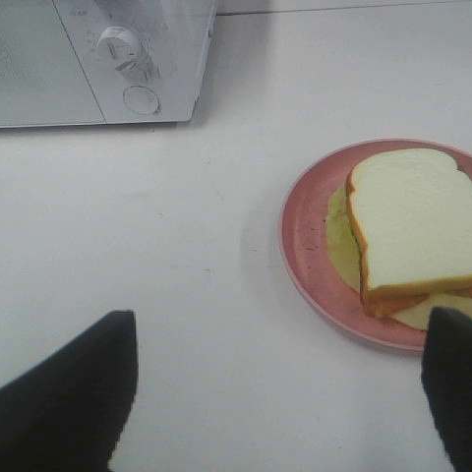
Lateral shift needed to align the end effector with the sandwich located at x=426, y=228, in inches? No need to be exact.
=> Right: 4 inches
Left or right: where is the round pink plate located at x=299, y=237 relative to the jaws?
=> Right
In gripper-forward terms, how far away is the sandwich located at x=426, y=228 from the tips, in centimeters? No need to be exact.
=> About 23 centimeters
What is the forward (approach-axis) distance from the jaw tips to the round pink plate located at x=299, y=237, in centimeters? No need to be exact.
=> About 28 centimeters
